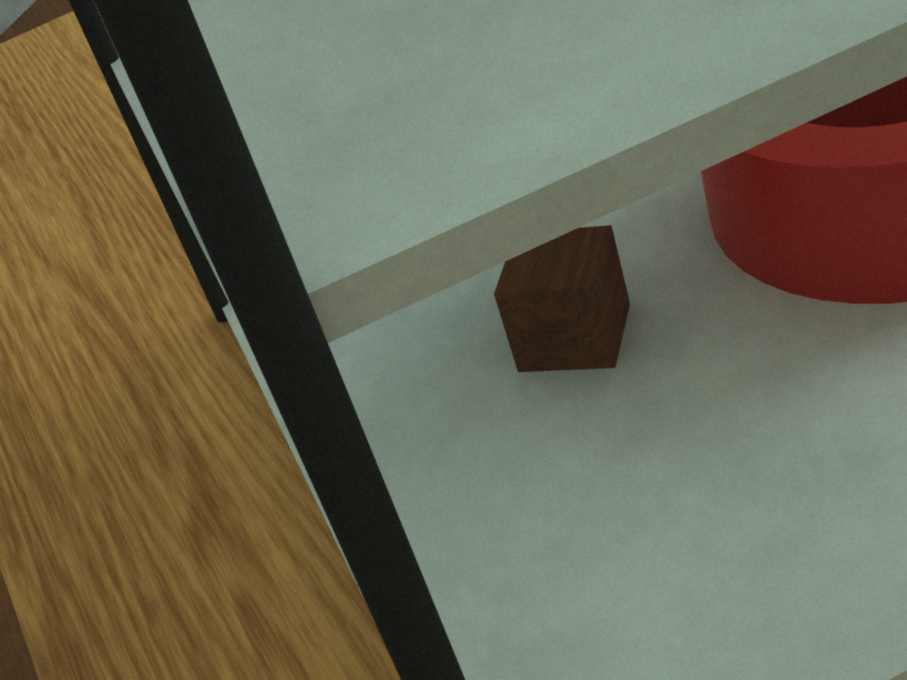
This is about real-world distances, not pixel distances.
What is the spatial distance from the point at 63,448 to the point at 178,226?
13.2cm

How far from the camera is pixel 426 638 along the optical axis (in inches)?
9.77

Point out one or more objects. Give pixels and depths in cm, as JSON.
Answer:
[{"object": "cube", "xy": [565, 302], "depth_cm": 41.1}]

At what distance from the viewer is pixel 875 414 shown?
38.0 centimetres

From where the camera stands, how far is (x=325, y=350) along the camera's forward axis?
213mm

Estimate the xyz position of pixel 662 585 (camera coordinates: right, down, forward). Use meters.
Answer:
(0.052, 0.061, 0.354)

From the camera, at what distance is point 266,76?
273 millimetres

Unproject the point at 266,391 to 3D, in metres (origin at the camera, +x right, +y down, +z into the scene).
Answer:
(-0.095, 0.026, 0.724)

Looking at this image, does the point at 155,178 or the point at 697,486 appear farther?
the point at 155,178

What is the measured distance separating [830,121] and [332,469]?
31.2 centimetres

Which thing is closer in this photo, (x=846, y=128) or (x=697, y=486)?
(x=697, y=486)

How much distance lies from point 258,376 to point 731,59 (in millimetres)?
530

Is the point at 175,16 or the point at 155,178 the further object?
the point at 155,178

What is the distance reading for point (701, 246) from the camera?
0.458 m

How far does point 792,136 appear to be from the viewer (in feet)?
1.333

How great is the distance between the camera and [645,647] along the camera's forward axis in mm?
340

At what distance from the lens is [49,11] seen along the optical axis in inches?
137.15

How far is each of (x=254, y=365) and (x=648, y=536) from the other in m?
0.410
